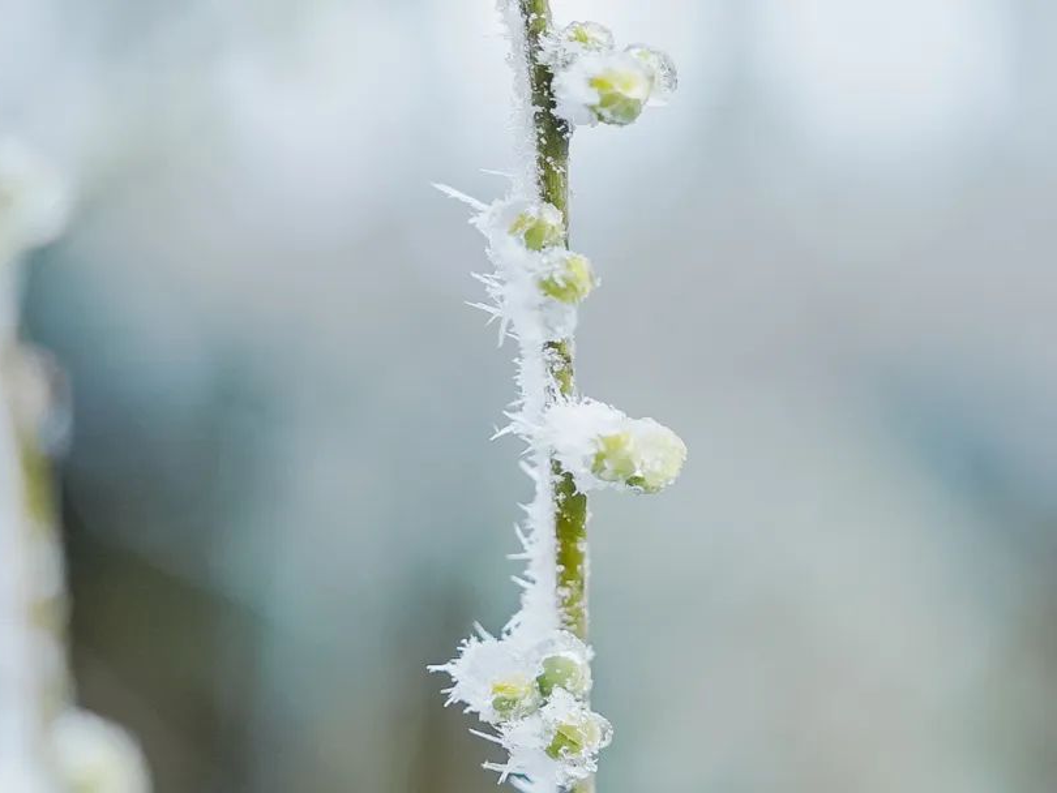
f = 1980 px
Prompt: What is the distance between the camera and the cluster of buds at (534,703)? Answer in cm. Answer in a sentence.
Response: It's 14 cm away.

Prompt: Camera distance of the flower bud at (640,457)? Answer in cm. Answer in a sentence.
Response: The depth is 13 cm.

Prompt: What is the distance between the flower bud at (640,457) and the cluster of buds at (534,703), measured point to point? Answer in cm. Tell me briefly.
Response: Best guess: 2 cm.

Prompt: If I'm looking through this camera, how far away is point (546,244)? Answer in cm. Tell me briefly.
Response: Around 13 cm.

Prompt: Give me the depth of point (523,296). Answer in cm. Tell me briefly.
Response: 13 cm from the camera.

